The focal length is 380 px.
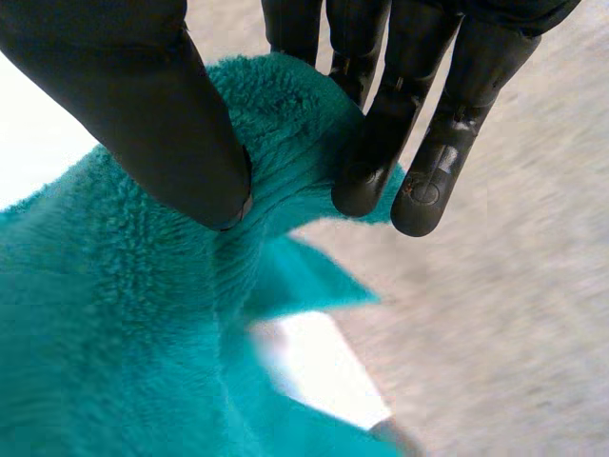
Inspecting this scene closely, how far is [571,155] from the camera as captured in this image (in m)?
0.50

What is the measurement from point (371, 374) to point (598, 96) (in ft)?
1.67

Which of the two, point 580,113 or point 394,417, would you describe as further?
point 394,417

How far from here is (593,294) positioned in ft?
1.66

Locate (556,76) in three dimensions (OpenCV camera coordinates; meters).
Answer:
(0.344, -0.201, 0.500)

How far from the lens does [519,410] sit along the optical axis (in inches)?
21.41

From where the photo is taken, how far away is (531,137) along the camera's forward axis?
51.4 cm

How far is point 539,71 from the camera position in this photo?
50.6 cm

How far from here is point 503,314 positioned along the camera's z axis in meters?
0.54

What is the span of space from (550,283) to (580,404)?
0.17 metres

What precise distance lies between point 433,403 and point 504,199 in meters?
0.33

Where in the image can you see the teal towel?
(114,334)

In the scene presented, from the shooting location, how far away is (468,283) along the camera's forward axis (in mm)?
551

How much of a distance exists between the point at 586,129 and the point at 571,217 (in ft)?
0.39

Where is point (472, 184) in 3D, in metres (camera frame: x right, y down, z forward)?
(0.247, -0.059, 0.539)

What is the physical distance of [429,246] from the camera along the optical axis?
1.845 ft
